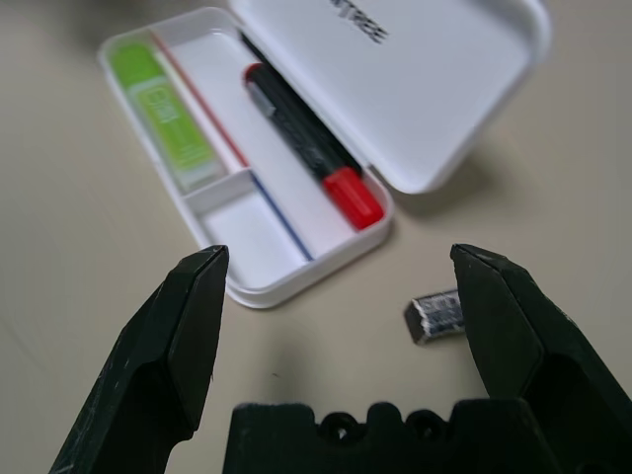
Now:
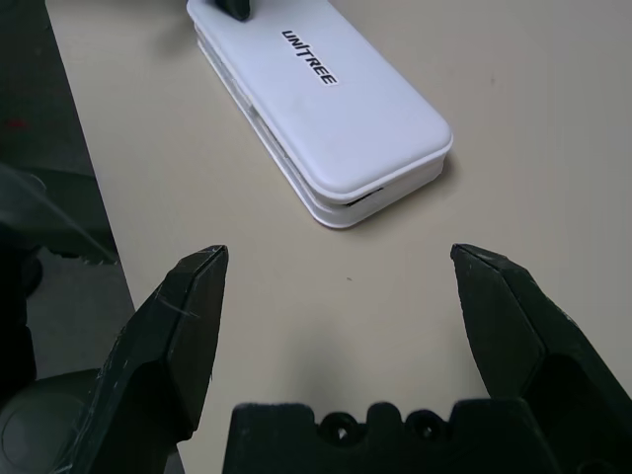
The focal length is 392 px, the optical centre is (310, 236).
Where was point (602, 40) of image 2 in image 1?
out of view
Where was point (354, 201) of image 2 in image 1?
moved
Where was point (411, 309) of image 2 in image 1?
hidden
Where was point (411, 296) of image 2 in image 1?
hidden
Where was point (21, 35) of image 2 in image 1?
out of view
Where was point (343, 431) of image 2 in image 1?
on the gripper
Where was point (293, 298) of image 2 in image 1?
[344, 299]
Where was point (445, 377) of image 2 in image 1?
hidden
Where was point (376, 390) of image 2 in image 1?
hidden
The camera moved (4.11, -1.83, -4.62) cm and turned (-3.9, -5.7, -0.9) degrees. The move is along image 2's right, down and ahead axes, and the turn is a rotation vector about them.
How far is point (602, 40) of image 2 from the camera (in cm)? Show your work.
Match in image 1: out of view, so can't triangulate
Depth ≈ 28.9 cm
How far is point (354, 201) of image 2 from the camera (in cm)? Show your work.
Match in image 1: it moved, so can't triangulate
Depth ≈ 21.4 cm
